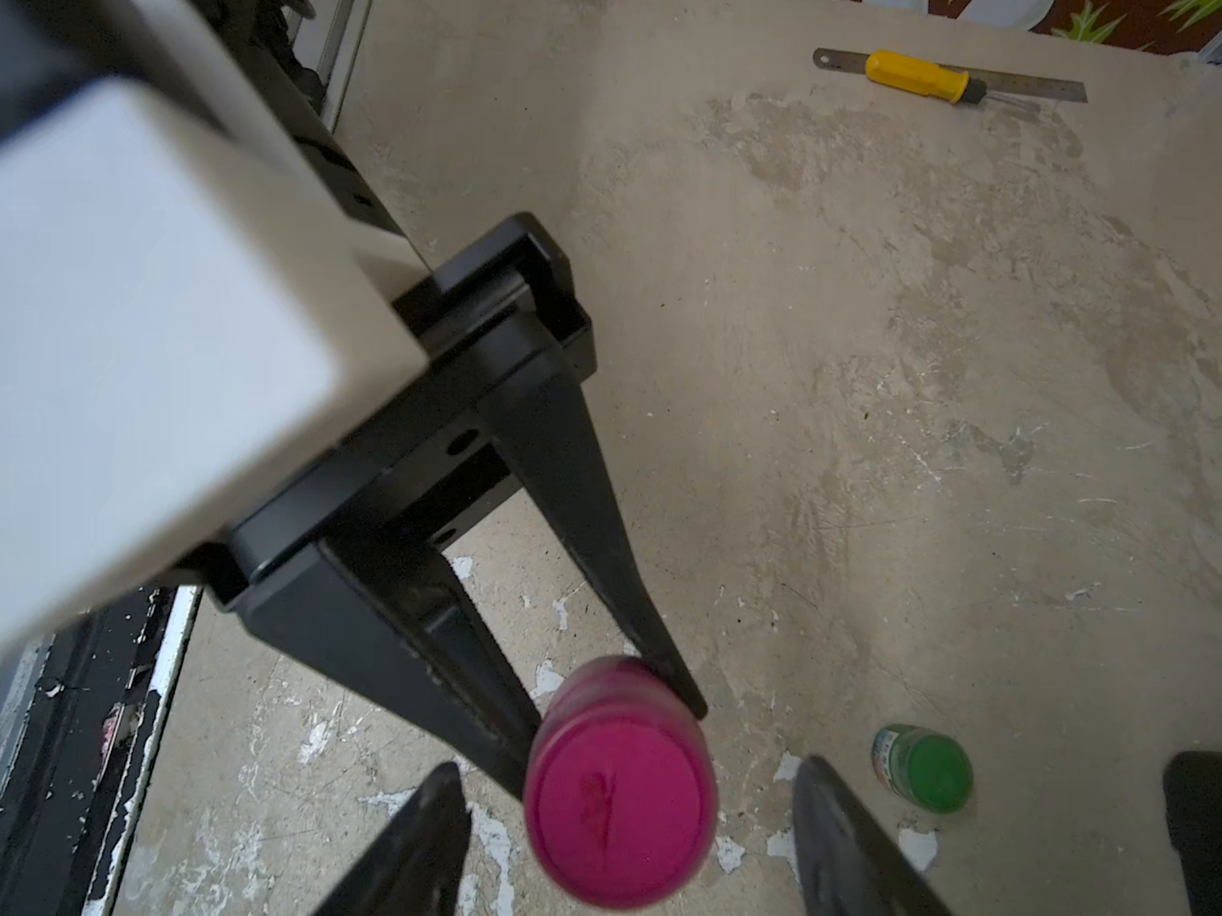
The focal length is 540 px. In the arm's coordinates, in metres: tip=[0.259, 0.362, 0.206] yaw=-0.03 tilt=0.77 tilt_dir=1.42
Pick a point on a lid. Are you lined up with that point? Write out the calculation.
Lid: at (621, 807)
Where the gripper would land, going straight down: (631, 791)
Error right in the picture: about -0.002 m
Error up in the picture: about -0.001 m
Picture right, in the arm's axes = (cos(yaw), sin(yaw)) = (cos(-0.03), sin(-0.03)) = (1.000, -0.030)
Picture up, in the arm's axes = (-sin(yaw), cos(yaw)) = (0.030, 1.000)
Move = error right * picture right + error up * picture up = -0.002 * (1.000, -0.030) + (-0.001) * (0.030, 1.000) = (-0.002, -0.001) m
Target = tip + move = (0.259, 0.362) + (-0.002, -0.001) = (0.257, 0.361) m
Length of the move = sqrt((-0.002)^2 + (-0.001)^2) = 0.002 m
Lined up (within 0.02 m)? 0.002 < 0.02, so yes
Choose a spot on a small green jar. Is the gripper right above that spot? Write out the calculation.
Small green jar: at (926, 767)
Where the gripper would land, going straight down: (631, 791)
Error right in the picture: about 0.160 m
Error up in the picture: about -0.022 m, ignoring height (the point only appears above the landing spot because of the viewpoint)
Picture right, in the arm's axes = (cos(yaw), sin(yaw)) = (cos(-0.03), sin(-0.03)) = (1.000, -0.030)
Picture up, in the arm's axes = (-sin(yaw), cos(yaw)) = (0.030, 1.000)
Move = error right * picture right + error up * picture up = 0.160 * (1.000, -0.030) + (-0.022) * (0.030, 1.000) = (0.159, -0.027) m
Target = tip + move = (0.259, 0.362) + (0.159, -0.027) = (0.418, 0.335) m
Length of the move = sqrt(0.159^2 + (-0.027)^2) = 0.161 m
Lined up (within 0.02 m)? 0.161 >= 0.02, so no
